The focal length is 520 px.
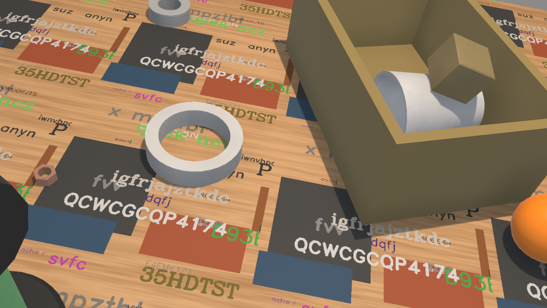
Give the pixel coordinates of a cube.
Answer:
(460,69)

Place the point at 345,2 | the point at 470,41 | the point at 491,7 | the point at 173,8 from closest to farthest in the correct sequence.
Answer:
1. the point at 470,41
2. the point at 345,2
3. the point at 173,8
4. the point at 491,7

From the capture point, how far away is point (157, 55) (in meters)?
0.68

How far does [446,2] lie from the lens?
66.7 centimetres

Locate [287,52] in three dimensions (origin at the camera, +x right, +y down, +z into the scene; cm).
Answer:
(2.0, -13.8, 71.3)

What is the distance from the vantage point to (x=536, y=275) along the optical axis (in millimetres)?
514

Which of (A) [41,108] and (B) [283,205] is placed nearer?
(B) [283,205]

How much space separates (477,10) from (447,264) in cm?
30.5

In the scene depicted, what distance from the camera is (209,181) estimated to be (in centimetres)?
53.7

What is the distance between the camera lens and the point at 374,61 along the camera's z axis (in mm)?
719

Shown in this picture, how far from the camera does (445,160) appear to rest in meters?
0.48

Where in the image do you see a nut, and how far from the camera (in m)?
[43, 171], 0.521 m

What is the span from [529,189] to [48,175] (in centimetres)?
50.0

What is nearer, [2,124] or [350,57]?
[350,57]

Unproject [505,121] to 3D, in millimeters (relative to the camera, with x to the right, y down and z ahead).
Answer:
(260, -36, 583)

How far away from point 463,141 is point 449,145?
0.52 inches

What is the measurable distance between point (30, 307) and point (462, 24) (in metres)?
0.56

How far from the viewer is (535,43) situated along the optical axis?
0.81 meters

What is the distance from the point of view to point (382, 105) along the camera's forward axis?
475 mm
